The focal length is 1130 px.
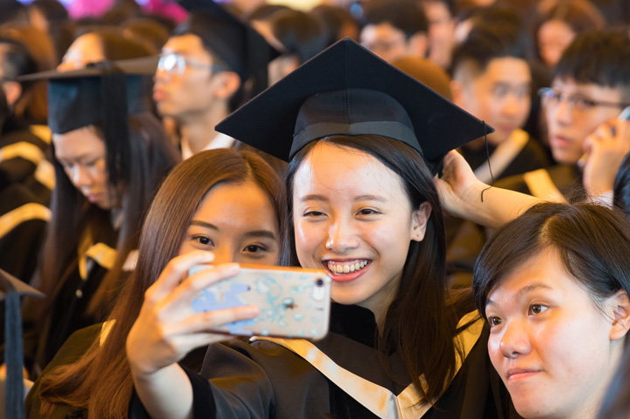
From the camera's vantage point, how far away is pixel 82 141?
12.3 feet

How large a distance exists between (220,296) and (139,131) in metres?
2.35

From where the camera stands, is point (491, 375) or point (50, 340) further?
point (50, 340)

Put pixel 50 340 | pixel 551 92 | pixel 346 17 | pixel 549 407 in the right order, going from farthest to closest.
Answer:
pixel 346 17 > pixel 551 92 > pixel 50 340 > pixel 549 407

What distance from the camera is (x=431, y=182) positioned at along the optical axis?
2261 millimetres

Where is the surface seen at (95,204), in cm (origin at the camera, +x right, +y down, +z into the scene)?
(-74, -2, 383)

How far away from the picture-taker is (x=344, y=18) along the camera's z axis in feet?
25.3

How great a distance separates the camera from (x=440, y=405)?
2.15 meters

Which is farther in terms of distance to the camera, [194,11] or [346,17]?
[346,17]

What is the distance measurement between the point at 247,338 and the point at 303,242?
0.25 metres

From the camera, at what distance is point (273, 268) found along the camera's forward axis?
5.38ft

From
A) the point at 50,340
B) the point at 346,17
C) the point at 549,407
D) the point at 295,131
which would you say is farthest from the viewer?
the point at 346,17

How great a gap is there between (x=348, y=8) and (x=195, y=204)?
8140 mm

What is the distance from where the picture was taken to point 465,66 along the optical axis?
5.18 m

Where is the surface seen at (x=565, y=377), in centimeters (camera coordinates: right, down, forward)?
(42, 28, 187)

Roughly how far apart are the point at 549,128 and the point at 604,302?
110 inches

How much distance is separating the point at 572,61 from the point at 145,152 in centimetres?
178

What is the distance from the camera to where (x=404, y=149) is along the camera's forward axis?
2.21 meters

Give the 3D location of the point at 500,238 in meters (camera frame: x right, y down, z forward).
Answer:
(0.33, 0.05, 2.01)

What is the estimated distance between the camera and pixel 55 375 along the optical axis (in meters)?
2.58

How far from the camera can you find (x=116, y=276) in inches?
125

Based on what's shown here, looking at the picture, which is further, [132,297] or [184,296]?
[132,297]

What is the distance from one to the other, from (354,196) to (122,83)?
1.91 meters
